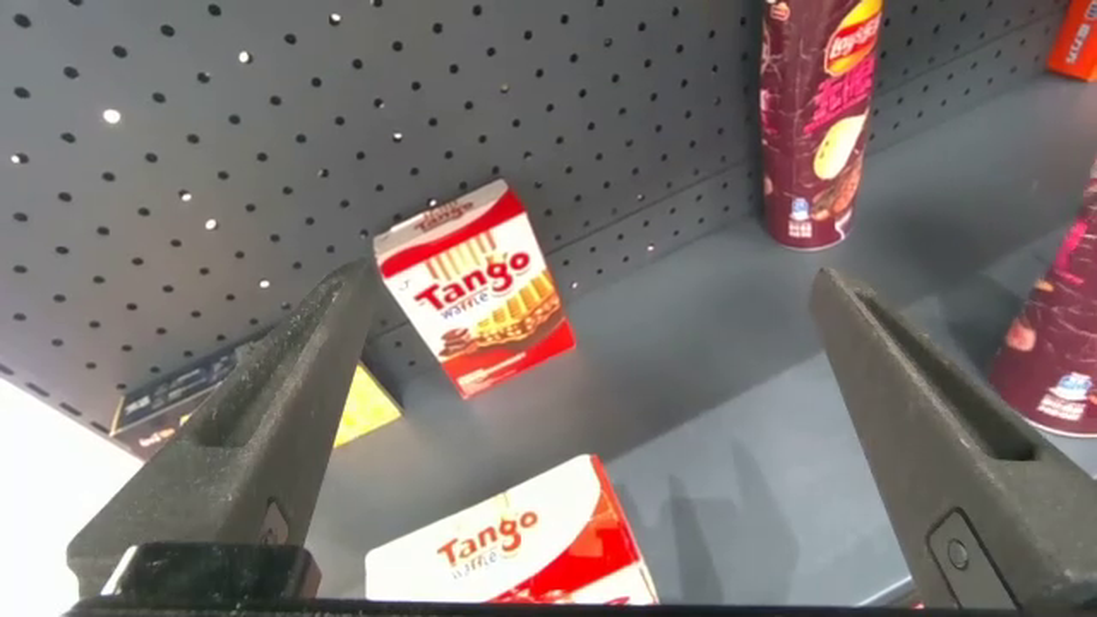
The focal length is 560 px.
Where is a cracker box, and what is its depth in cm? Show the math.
Pixel: (467, 275)
Edge pixels: (410, 322), (541, 259)
Span in the image = √((541 − 410)² + (322 − 259)²) = 145 px
Physical span ≈ 9.4 cm
Distance from the camera = focal length × physical span / span in the image = 560 × 9.4 / 145 = 36.3 cm
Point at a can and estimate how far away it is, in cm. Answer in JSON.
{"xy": [820, 33], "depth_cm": 32.4}
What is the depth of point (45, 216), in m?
0.291
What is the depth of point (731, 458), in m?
0.346
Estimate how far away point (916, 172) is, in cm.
48.8
